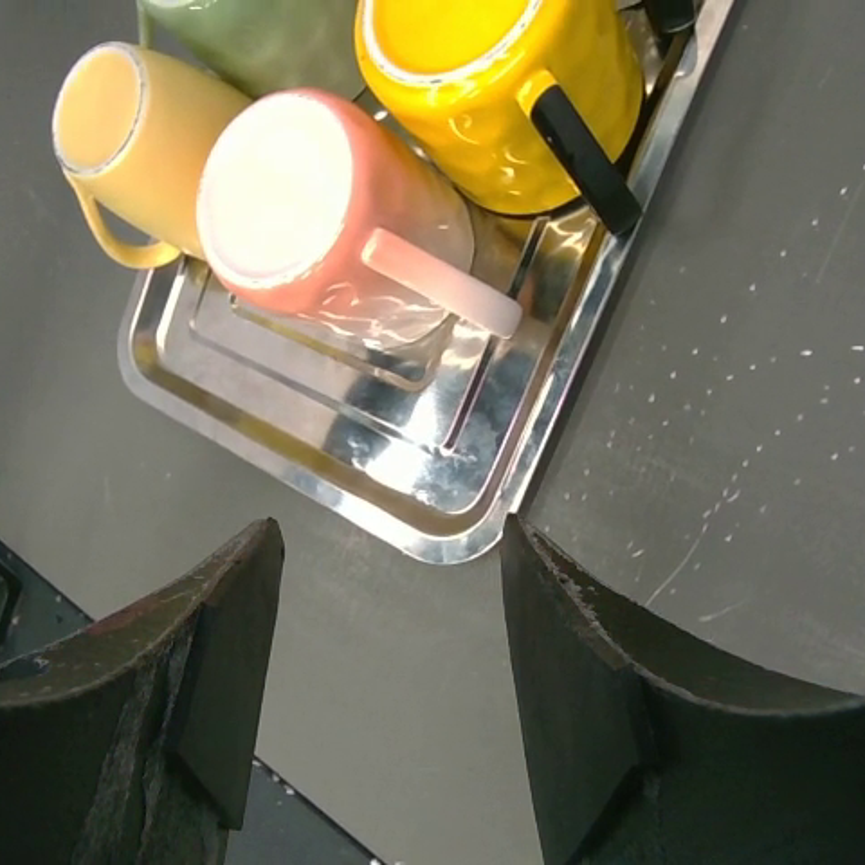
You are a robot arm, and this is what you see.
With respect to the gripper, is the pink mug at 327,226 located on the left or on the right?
left

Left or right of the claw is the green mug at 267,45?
left

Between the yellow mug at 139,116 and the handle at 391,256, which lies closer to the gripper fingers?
handle

